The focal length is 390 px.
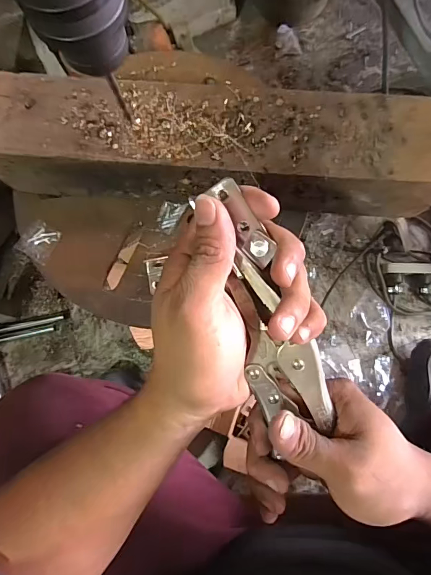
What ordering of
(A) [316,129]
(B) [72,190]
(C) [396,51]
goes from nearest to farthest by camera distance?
(A) [316,129] < (B) [72,190] < (C) [396,51]

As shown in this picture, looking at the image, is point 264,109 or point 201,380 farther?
point 264,109

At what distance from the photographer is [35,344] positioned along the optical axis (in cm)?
95.0

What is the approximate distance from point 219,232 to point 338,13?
45.35 inches

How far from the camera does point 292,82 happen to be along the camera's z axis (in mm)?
1054

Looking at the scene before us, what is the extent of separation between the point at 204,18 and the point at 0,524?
1174mm

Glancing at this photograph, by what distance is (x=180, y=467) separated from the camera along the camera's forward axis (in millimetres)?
464

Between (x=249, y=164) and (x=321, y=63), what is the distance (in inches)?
35.54

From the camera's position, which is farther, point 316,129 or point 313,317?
point 316,129

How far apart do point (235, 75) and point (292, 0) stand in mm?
725

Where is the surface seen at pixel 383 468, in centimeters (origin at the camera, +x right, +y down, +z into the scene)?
(10.7, 11.5, 24.0)

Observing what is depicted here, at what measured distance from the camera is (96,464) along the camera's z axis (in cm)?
26.9

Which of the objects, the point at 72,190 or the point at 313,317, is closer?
the point at 313,317

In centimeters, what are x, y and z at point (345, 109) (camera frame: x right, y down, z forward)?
(11.6, -15.7, 34.1)

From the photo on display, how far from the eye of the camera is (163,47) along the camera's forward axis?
1.732ft

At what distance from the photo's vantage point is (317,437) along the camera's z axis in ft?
0.817

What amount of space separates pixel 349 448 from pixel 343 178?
0.708 ft

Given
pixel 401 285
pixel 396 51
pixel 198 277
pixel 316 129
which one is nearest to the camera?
pixel 198 277

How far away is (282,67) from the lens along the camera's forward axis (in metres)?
1.036

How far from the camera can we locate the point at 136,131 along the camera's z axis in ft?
1.138

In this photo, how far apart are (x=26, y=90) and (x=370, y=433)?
0.393 meters

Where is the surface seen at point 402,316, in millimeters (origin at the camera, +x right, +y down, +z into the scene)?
(436, 68, 882)

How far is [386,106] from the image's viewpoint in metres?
0.337
